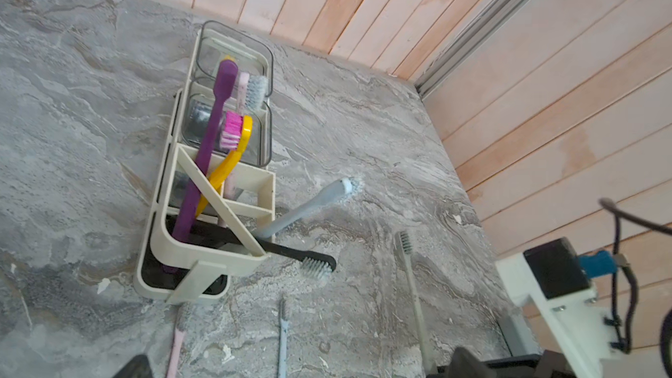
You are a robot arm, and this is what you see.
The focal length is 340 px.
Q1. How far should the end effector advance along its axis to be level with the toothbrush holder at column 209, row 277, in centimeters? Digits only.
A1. 12.2

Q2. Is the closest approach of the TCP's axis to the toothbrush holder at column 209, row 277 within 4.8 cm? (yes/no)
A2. No.

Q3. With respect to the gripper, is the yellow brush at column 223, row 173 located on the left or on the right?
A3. left

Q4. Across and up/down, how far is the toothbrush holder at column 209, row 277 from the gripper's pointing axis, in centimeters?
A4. 6.6 to the left and 8.3 down

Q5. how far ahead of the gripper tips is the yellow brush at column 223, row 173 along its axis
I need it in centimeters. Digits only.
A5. 13.8

